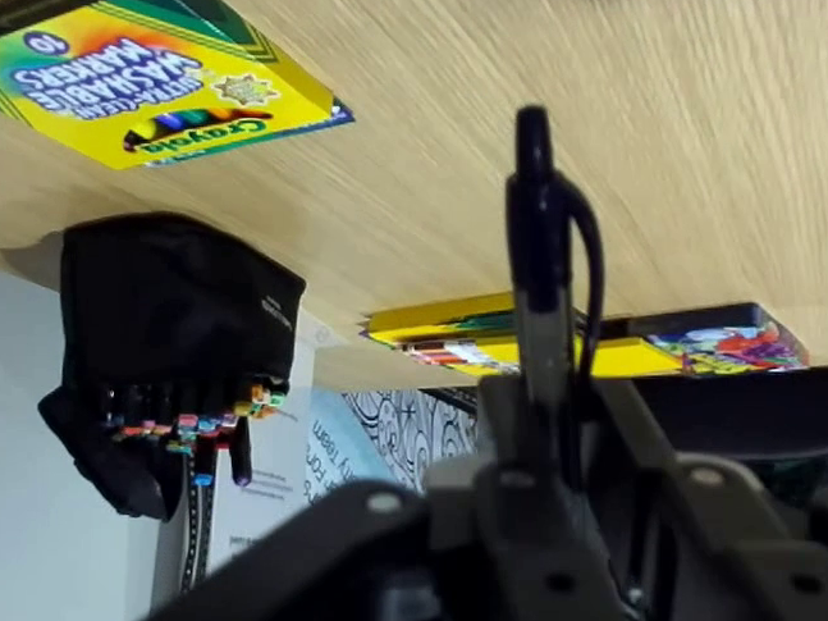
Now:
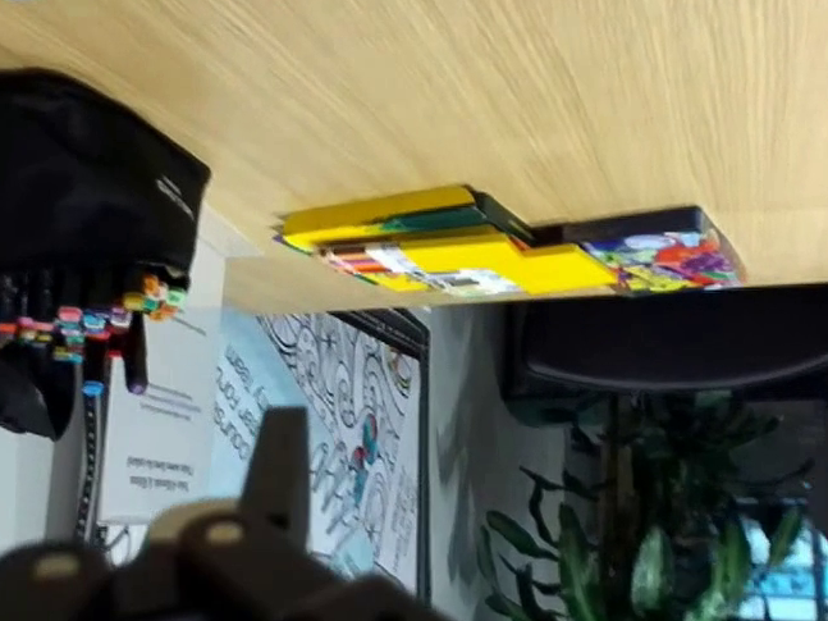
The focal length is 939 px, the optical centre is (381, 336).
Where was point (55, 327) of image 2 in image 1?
[173, 429]
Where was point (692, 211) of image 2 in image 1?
[750, 308]
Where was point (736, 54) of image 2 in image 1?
[774, 189]
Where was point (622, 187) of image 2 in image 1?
[681, 288]
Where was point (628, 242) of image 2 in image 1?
[690, 335]
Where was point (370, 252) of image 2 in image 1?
[448, 347]
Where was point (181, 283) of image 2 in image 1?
[281, 388]
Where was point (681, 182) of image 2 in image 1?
[736, 284]
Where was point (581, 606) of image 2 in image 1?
out of view
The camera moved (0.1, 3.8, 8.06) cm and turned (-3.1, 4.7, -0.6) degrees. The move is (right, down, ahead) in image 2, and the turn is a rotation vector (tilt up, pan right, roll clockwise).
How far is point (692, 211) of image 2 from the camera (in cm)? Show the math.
Same point in image 1: (750, 308)
Lens distortion: small
Corrected for the turn = (750, 308) rotated by (3.1, -4.7, 0.6) degrees = (665, 262)
Disparity in y = 262 - 211 = 51 px
Pixels from centre = 262 - 336 = -74 px
Depth = (focal length * move down - pixels from centre * move ahead) / disparity = (939 * 3.8 - (-74) * 8.06) / 51 = (3568.2 - (-596.44)) / 51 = 4164.64 / 51 = 81.7 cm
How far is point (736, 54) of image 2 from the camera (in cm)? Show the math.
Same point in image 1: (774, 189)
Lens distortion: small
Corrected for the turn = (774, 189) rotated by (3.1, -4.7, 0.6) degrees = (691, 145)
Disparity in y = 145 - 54 = 91 px
Pixels from centre = 145 - 336 = -191 px
Depth = (focal length * move down - pixels from centre * move ahead) / disparity = (939 * 3.8 - (-191) * 8.06) / 91 = (3568.2 - (-1539.46)) / 91 = 5107.66 / 91 = 56.1 cm
